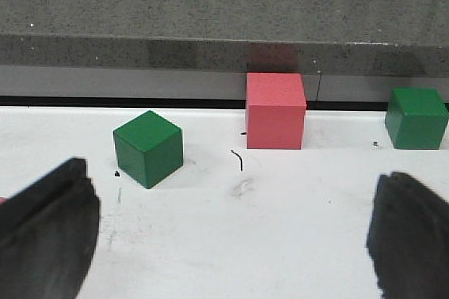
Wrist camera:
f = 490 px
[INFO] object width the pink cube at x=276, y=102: 6.0 centimeters.
